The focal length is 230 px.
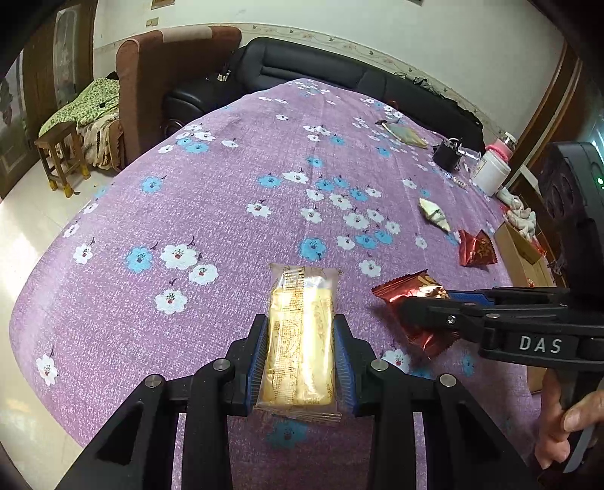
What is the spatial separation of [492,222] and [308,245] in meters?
0.424

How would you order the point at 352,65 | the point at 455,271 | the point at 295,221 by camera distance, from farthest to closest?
the point at 352,65, the point at 455,271, the point at 295,221

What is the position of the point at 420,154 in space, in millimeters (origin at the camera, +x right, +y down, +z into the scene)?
(269, -231, 421)

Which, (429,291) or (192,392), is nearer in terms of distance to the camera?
(192,392)

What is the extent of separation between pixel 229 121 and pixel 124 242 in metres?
0.230

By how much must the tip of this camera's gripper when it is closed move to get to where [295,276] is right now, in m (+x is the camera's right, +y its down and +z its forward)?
(-0.002, -0.025, -0.001)

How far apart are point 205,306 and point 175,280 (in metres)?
0.028

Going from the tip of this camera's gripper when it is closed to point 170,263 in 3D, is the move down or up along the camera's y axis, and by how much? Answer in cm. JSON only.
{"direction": "up", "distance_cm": 3.2}

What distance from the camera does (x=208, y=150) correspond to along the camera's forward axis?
22.7cm

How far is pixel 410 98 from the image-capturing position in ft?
3.594

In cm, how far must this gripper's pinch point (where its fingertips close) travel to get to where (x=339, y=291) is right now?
5.5

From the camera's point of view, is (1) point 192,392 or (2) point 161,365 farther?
(2) point 161,365

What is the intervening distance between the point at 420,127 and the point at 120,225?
730 millimetres

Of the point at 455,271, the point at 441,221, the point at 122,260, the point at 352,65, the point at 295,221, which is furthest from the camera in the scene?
the point at 352,65

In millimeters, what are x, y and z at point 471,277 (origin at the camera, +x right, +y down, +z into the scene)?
(219, 22, 235)

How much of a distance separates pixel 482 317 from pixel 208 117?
0.373 m

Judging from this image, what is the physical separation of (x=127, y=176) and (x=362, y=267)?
248 mm

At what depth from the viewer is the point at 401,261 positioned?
213 millimetres

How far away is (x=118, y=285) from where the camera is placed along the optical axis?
122 mm

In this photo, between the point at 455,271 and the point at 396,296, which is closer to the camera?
the point at 396,296

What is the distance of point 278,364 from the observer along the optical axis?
0.103 m

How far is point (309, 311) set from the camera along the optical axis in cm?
11.8

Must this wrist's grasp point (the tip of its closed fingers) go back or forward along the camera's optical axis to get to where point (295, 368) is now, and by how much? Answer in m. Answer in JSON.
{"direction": "back", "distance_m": 0.029}

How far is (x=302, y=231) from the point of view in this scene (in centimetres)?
19.8

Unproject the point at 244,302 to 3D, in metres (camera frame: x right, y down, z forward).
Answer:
(-0.035, 0.028, 0.147)

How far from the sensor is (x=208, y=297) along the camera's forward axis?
140 millimetres

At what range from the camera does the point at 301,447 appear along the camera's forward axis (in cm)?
10.2
